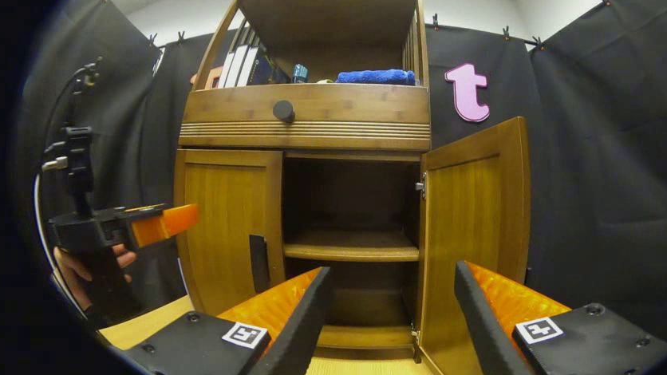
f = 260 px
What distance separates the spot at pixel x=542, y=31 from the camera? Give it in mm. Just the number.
1106
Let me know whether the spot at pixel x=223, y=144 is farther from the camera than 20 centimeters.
Yep.
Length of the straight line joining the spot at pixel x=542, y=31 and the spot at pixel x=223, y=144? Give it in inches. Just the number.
89.3
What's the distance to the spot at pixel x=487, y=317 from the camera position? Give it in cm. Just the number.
8.0
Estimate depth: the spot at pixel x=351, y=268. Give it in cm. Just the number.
82.8
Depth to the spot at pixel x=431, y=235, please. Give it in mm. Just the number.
439
